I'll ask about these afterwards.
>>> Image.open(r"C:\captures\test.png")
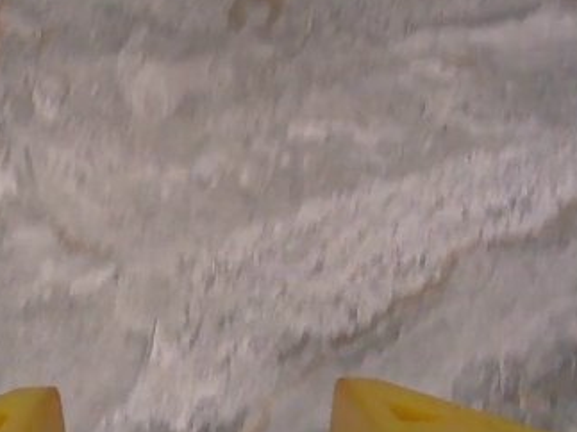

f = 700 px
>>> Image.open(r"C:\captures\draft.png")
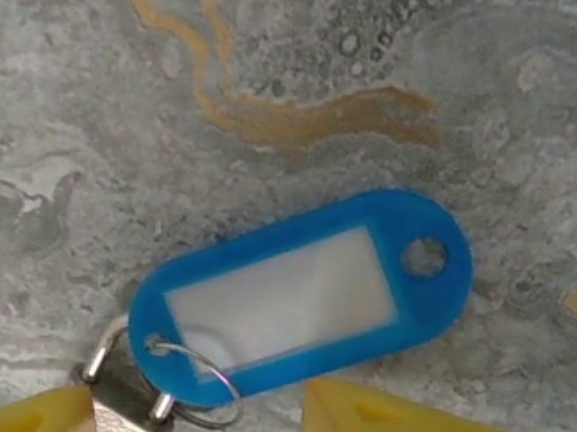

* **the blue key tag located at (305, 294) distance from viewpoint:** 9.9 centimeters.
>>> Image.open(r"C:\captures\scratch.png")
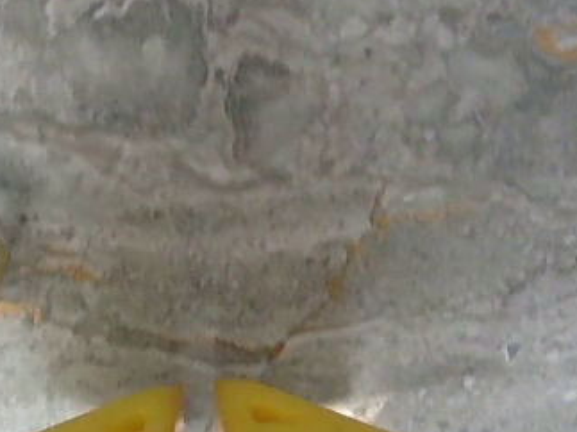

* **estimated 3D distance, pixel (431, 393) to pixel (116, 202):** 5.2 centimeters.
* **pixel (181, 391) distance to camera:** 9.0 centimeters.
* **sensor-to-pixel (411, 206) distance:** 9.2 centimeters.
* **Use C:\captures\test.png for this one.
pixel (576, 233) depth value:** 19.0 centimeters.
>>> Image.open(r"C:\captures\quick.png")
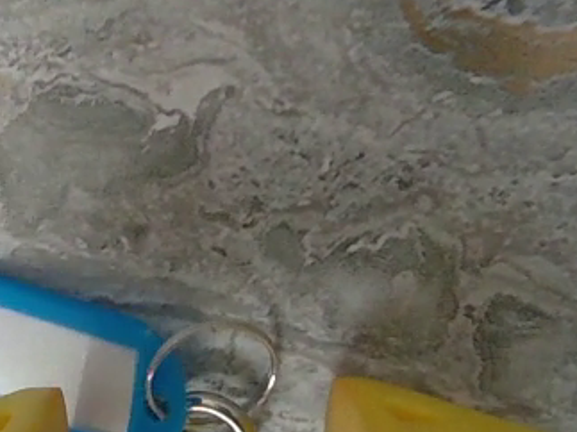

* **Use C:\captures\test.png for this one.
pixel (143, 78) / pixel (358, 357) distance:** 9.5 centimeters.
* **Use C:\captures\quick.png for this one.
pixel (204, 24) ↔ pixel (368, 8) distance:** 1.9 centimeters.
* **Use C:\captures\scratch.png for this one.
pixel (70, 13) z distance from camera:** 7.7 centimeters.
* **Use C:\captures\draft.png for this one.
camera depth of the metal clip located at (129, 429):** 10.9 centimeters.
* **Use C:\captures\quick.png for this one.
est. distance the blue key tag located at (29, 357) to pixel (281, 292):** 3.8 centimeters.
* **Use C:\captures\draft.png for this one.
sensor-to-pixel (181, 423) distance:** 11.2 centimeters.
